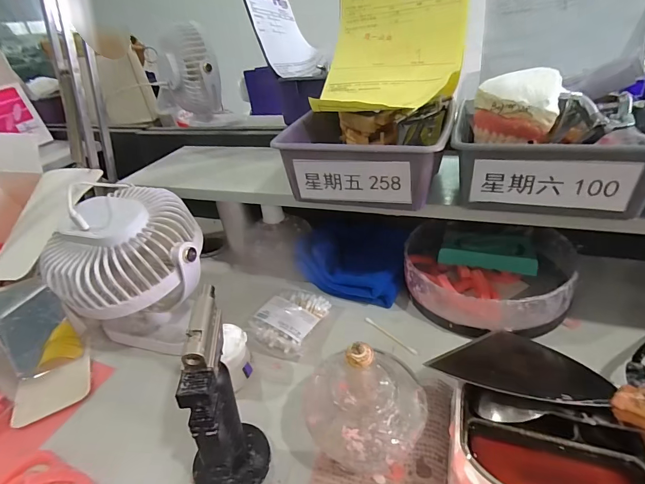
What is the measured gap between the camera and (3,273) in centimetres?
42.0

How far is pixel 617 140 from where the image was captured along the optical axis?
0.292 metres

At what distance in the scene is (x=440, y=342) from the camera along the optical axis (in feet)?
1.248

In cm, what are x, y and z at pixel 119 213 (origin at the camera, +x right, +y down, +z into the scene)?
(-20.1, -2.8, 35.2)

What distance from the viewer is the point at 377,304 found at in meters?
0.436

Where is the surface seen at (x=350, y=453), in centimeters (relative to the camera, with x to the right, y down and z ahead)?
(1.9, 14.4, 24.3)

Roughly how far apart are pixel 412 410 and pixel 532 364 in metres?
0.117

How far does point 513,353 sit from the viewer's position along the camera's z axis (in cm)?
31.3

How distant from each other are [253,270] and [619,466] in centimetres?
41.6

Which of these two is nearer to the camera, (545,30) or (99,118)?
(545,30)

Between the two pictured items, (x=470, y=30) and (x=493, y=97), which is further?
(x=470, y=30)

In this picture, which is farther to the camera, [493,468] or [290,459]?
[290,459]

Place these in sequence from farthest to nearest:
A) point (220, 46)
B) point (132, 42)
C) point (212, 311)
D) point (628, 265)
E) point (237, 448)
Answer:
point (220, 46) > point (132, 42) > point (628, 265) > point (237, 448) > point (212, 311)

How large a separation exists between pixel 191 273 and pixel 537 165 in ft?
1.078

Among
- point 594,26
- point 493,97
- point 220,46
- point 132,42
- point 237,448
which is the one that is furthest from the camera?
point 220,46

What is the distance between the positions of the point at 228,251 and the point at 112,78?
0.501 meters

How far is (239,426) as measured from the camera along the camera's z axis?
0.274m

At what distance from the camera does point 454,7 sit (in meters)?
0.404

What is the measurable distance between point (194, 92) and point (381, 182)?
0.497 metres

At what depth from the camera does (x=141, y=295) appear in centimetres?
33.8

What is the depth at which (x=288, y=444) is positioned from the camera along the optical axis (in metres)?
0.305

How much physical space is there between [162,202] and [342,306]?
0.769 feet

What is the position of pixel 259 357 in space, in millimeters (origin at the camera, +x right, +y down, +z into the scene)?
(-67, 123, 379)
